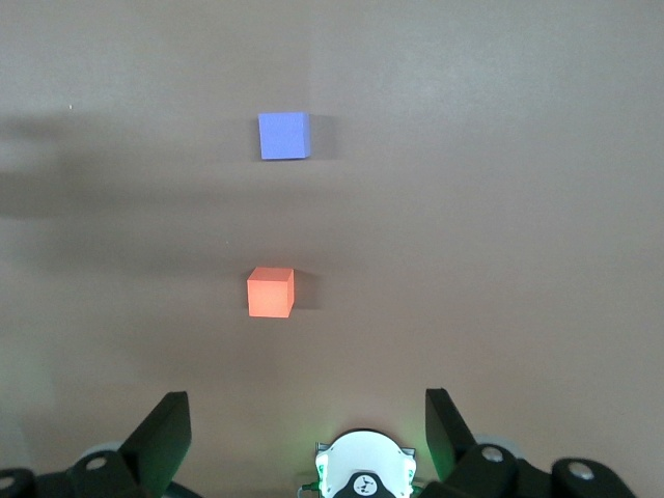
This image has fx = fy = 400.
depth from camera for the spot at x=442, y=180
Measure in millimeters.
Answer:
595 mm
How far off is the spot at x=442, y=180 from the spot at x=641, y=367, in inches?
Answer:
18.2 in
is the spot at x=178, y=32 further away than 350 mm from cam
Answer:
yes
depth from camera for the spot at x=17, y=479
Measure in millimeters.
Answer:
96 mm
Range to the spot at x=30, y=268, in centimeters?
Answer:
69.9 cm
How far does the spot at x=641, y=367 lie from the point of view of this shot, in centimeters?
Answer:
65.8 cm
